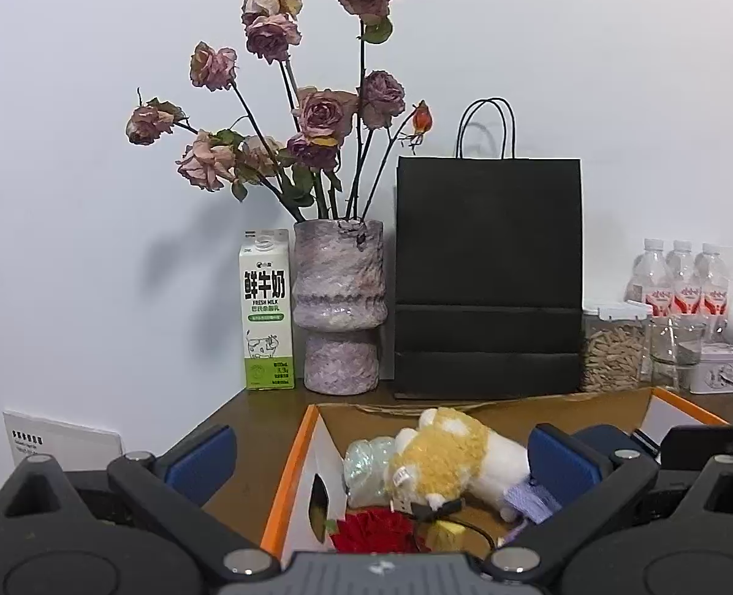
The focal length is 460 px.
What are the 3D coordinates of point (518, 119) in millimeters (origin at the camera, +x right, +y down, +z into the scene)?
(239, -288, 666)

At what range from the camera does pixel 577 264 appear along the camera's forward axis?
56.5cm

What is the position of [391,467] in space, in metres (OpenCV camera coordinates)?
(0.016, 0.113, 0.292)

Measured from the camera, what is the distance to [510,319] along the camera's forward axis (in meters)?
0.590

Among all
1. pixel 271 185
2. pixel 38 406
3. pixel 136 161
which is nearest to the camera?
pixel 271 185

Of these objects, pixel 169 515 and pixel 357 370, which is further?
pixel 357 370

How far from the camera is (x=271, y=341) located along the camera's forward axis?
2.156 feet

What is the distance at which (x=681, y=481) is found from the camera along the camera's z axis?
0.260 feet

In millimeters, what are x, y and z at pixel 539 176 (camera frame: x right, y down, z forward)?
(229, -164, 569)

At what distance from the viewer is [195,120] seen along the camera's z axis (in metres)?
0.742

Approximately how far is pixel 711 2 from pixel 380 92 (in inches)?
29.42

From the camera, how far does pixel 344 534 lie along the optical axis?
23.4 centimetres

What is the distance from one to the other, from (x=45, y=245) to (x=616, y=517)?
42.18 inches

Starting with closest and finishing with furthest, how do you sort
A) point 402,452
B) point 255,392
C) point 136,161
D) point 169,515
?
point 169,515
point 402,452
point 255,392
point 136,161

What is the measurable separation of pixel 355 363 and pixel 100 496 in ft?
1.822

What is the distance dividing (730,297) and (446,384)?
0.565 meters

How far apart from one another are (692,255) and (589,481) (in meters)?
0.753

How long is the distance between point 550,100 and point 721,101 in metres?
0.360

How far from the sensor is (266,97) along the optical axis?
0.720 m

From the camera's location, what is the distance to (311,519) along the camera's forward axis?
24.9cm

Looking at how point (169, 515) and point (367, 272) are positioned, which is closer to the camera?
point (169, 515)

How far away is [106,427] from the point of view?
83.8 cm
